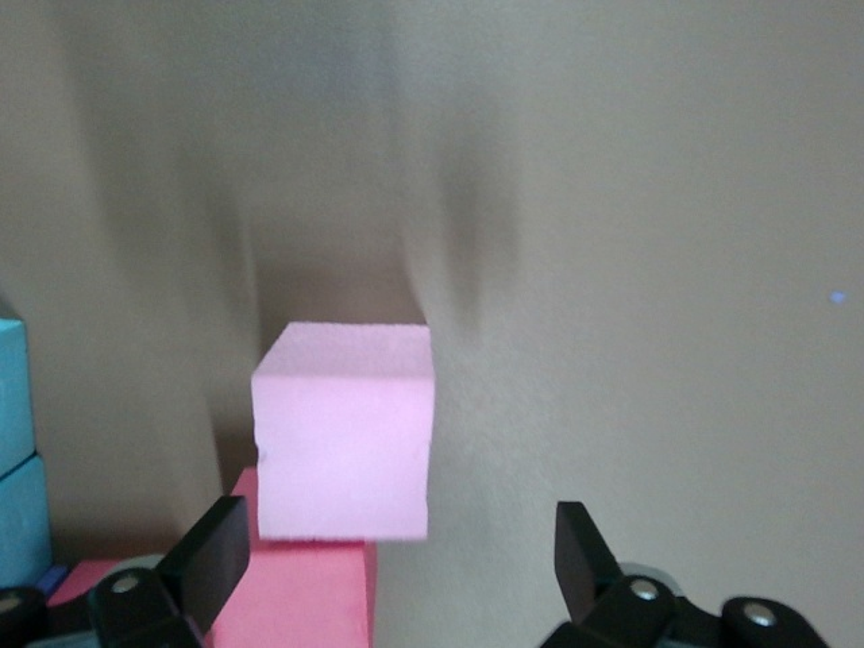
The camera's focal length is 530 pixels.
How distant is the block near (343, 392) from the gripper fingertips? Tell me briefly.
My estimate: 47mm.
